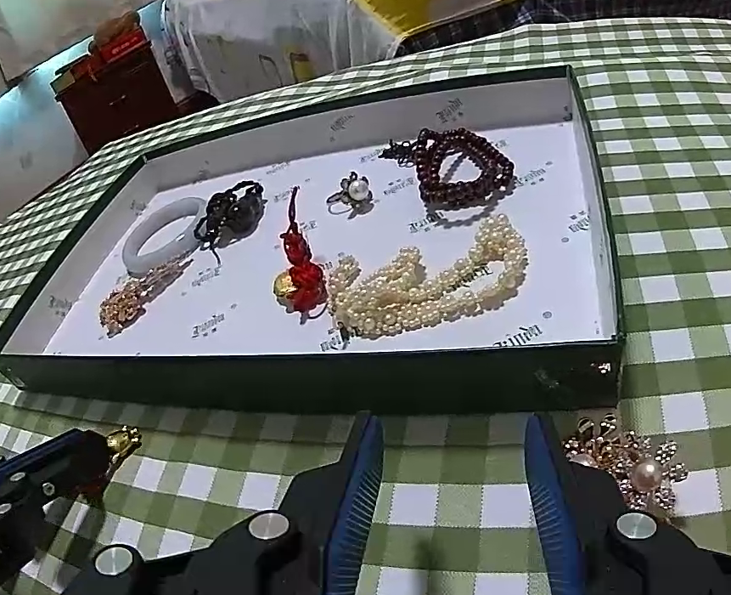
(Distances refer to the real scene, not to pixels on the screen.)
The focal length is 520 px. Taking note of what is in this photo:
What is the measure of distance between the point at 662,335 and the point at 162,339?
9.09 inches

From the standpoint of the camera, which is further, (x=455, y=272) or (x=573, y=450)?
(x=455, y=272)

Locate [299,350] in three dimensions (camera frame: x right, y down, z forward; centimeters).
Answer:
(-2.8, 2.2, 21.9)

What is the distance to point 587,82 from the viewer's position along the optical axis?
313mm

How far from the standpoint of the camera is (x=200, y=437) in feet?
0.667

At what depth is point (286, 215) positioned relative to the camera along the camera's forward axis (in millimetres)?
303

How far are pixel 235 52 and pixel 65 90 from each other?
4.030 ft

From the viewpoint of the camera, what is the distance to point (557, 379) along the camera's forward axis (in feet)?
0.477

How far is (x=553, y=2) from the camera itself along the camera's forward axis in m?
0.608

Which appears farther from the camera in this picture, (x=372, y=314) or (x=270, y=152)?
(x=270, y=152)

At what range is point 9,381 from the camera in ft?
0.873

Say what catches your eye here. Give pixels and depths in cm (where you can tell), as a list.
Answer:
- tray (302, 379): 17.3 cm
- ring (353, 192)

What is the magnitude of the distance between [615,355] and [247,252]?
0.210 meters

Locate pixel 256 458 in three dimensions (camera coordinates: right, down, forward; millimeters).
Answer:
(-42, 59, 187)

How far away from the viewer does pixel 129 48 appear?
6.091 feet

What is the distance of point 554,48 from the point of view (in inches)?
16.50

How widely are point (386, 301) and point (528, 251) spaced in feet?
0.213

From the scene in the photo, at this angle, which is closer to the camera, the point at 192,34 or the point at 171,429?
the point at 171,429
